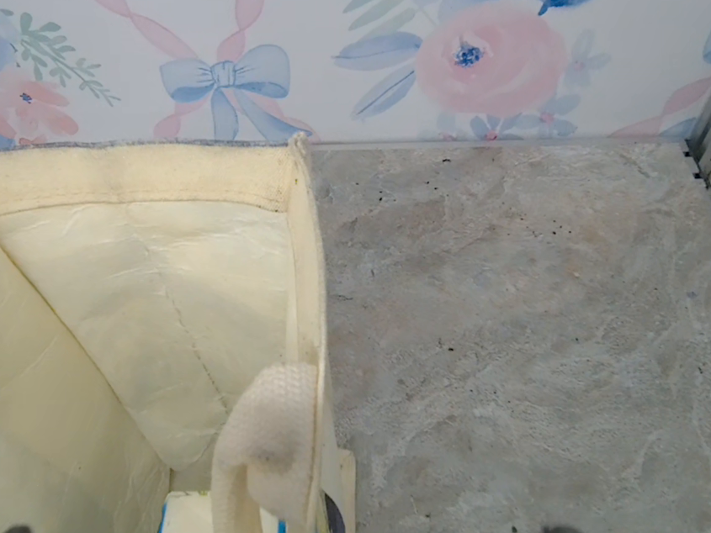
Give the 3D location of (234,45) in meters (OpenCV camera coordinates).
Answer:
(-0.128, -0.214, 0.565)

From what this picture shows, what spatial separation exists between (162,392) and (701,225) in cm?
50.1

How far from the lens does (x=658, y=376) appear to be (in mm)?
474

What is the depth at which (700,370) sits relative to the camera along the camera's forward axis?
477 mm

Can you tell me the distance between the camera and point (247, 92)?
604mm

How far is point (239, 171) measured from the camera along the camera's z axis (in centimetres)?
21.0

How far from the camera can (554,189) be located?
23.31 inches

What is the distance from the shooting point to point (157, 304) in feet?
0.92

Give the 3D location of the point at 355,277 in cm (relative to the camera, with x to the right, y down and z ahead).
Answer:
(-0.4, 0.9, 53.7)

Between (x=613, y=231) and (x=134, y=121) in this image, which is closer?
(x=613, y=231)

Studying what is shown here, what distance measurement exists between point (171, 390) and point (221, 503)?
0.689ft

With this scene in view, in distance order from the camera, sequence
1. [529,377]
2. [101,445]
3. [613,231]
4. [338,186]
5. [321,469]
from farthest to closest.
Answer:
[338,186] → [613,231] → [529,377] → [101,445] → [321,469]

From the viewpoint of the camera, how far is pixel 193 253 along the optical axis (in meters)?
0.24

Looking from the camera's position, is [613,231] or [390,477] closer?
[390,477]

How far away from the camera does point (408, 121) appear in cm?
63.5

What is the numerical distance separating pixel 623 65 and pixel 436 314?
309 millimetres

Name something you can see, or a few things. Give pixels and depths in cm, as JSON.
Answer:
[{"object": "open canvas bag", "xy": [123, 178], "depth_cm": 21.4}, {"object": "looped handle", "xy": [272, 431], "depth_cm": 14.6}]

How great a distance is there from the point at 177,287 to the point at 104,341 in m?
0.07
